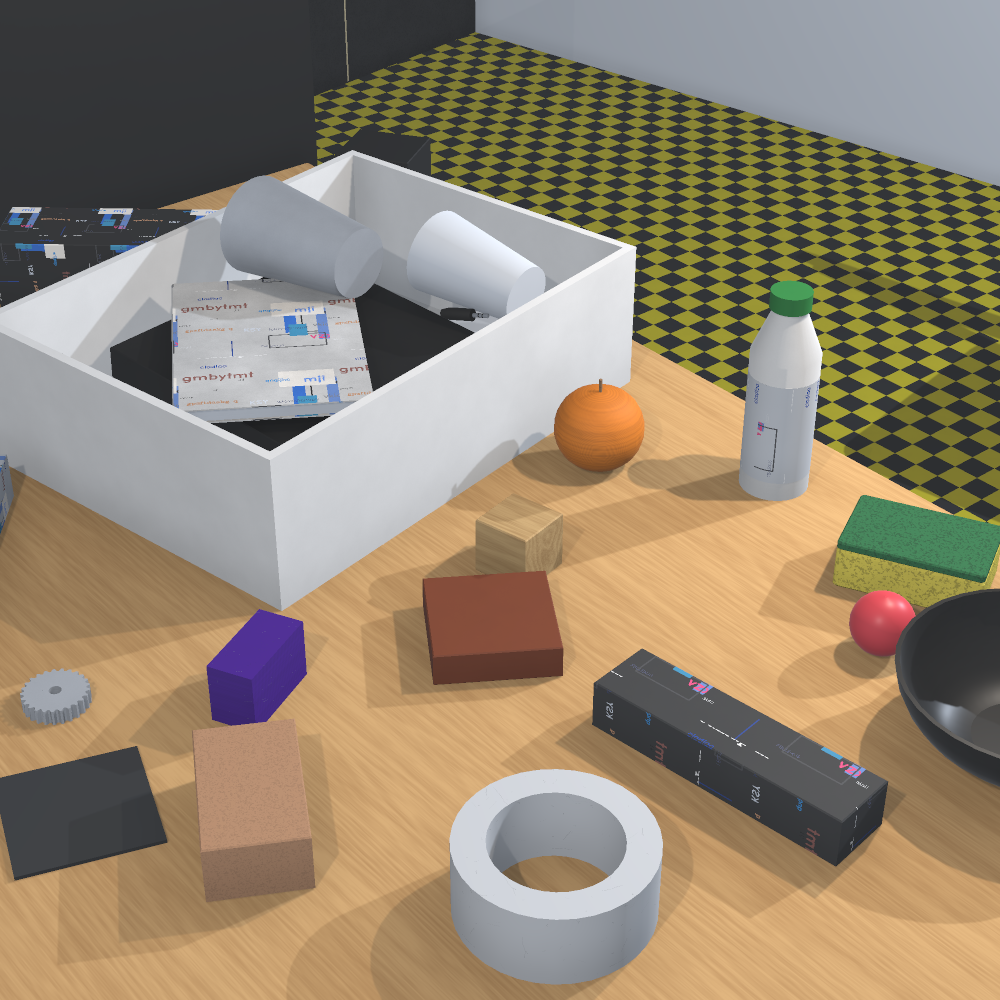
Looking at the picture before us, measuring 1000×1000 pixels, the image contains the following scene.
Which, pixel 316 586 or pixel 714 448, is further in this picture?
pixel 714 448

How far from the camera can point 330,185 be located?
1.582m

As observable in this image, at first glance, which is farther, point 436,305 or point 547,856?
point 436,305

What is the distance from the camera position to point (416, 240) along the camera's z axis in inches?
56.24

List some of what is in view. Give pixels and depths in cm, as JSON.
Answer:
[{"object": "tile", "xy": [78, 812], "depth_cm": 108.3}, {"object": "box", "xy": [491, 628], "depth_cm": 119.5}]

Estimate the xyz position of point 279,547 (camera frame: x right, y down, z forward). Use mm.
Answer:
(-145, 31, 1223)

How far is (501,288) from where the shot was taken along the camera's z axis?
1.398 metres

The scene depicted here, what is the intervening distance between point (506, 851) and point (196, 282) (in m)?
0.638

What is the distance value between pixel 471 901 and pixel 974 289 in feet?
9.537

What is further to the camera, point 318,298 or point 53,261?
point 53,261

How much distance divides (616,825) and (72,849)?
310 mm

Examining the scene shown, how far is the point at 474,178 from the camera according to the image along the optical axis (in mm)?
4093

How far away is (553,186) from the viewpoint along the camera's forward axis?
4058 mm

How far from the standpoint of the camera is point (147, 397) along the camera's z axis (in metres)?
1.249

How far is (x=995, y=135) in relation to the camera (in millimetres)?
4017

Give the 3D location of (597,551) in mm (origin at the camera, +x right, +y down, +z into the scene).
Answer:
(69, 36, 1308)

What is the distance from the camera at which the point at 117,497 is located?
1321 millimetres

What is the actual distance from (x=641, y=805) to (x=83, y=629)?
1.377ft
